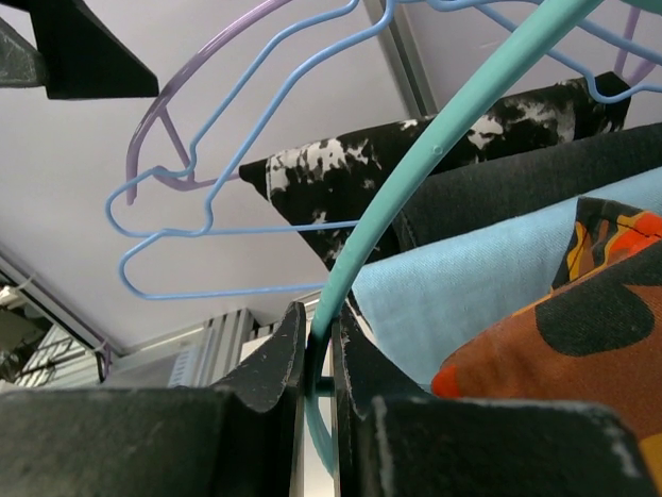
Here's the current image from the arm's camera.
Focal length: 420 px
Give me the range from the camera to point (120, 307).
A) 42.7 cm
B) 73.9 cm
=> B)
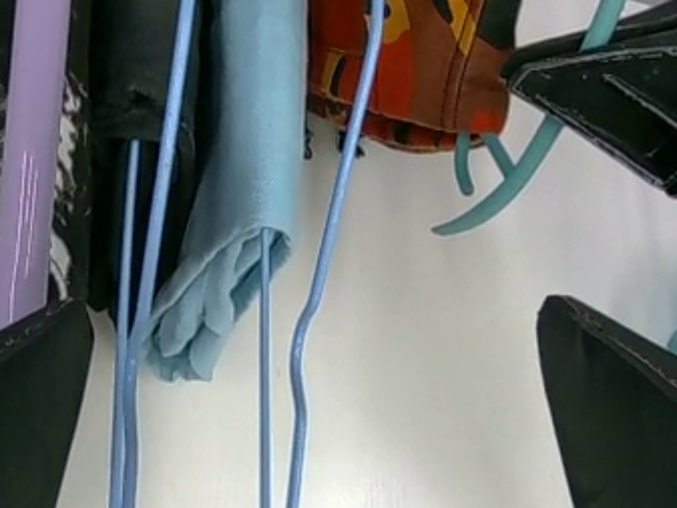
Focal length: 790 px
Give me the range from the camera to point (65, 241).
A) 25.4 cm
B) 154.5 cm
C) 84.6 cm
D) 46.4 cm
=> A)
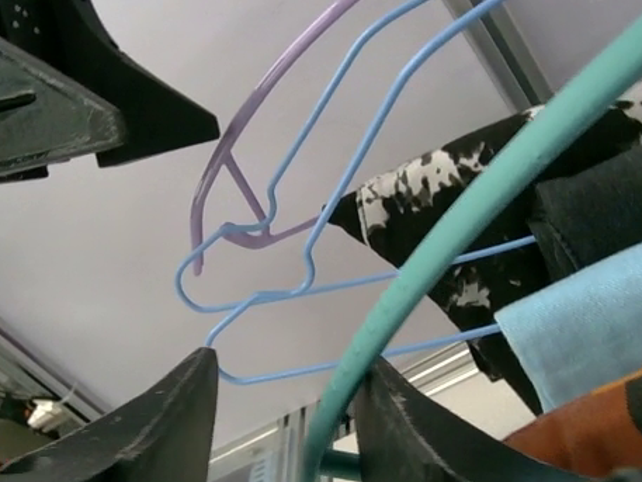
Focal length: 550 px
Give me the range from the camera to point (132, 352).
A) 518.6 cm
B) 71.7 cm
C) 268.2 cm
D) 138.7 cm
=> B)
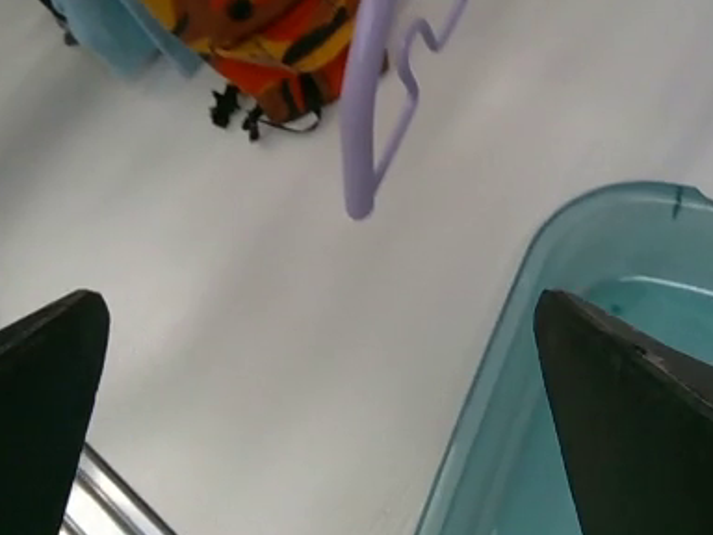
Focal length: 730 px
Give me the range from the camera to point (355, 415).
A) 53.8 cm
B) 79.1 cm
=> A)
